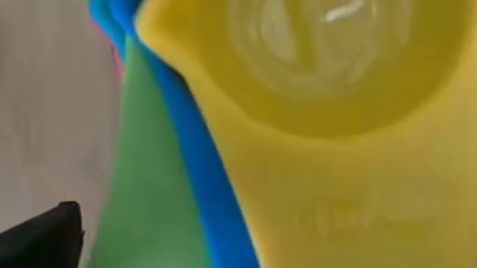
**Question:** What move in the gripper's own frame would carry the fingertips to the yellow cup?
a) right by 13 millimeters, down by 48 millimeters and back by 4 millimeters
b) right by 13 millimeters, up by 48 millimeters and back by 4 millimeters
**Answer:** b) right by 13 millimeters, up by 48 millimeters and back by 4 millimeters

